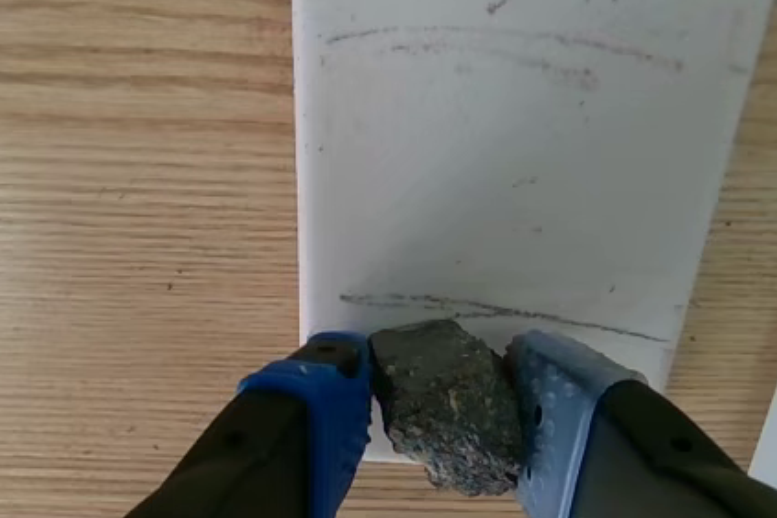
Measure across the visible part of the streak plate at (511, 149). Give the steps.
Actual size: about 6.0 cm
Edges: (296, 148), (731, 148)
Apparent size = 731 - 296 = 435 px
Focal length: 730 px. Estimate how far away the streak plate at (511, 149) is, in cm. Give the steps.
Depth = focal length * actual size / apparent size = 730 * 6.0 / 435 = 10.1 cm
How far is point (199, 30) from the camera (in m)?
0.102
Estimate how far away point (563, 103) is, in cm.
9.6
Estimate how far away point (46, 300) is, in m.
0.124
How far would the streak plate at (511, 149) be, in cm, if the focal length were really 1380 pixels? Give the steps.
Depth = focal length * actual size / apparent size = 1380 * 6.0 / 435 = 19.0 cm
